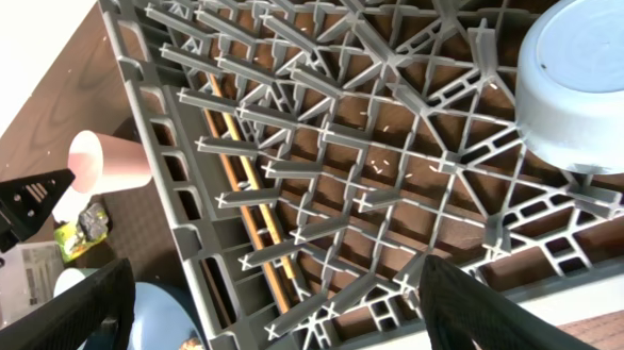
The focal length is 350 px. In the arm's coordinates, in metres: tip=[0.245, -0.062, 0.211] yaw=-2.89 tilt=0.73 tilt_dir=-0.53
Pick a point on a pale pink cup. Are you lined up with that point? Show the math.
Pale pink cup: pixel (109, 166)
Going straight down, the gripper lands at: (425, 218)
Error right in the image ≈ -0.325 m
Error up in the image ≈ 0.044 m
Image right, in the arm's axes = (cos(yaw), sin(yaw)) = (cos(-2.89), sin(-2.89)) = (-0.969, -0.249)
Image up, in the arm's axes = (-sin(yaw), cos(yaw)) = (0.249, -0.969)
Move = error right × image right + error up × image up = -0.325 × (-0.969, -0.249) + 0.044 × (0.249, -0.969) = (0.326, 0.038) m
New position = tip + move = (0.245, -0.062) + (0.326, 0.038) = (0.571, -0.024) m
Length of the move = √(0.326² + 0.038²) = 0.328 m
Lined up (within 0.02 m)? 0.328 ≥ 0.02, so no
